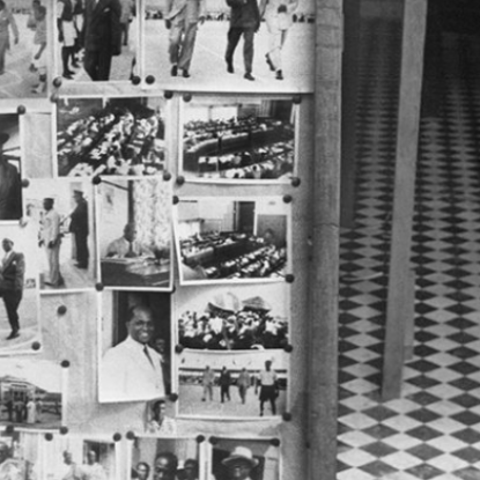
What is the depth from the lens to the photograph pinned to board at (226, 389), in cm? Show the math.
Opposite edges: (176, 384), (290, 384)
True size across the view ~ 16.3 cm
Size in the image = 290 - 176 = 114 px
Focal length ~ 1760 px
Depth = focal length * true size / size in the image = 1760 * 16.3 / 114 = 251.6 cm
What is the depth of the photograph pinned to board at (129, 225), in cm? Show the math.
Opposite edges: (134, 176), (134, 289)
True size across the view ~ 15.8 cm
Size in the image = 289 - 176 = 113 px
Depth = focal length * true size / size in the image = 1760 * 15.8 / 113 = 246.1 cm
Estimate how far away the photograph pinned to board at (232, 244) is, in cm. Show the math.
Opposite edges: (175, 238), (291, 238)
True size across the view ~ 16.2 cm
Size in the image = 291 - 175 = 116 px
Depth = focal length * true size / size in the image = 1760 * 16.2 / 116 = 245.8 cm
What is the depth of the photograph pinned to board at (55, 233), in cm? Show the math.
Opposite edges: (58, 178), (64, 288)
True size across the view ~ 15.6 cm
Size in the image = sqrt((64 - 58)**2 + (288 - 178)**2) = 110 px
Depth = focal length * true size / size in the image = 1760 * 15.6 / 110 = 249.6 cm
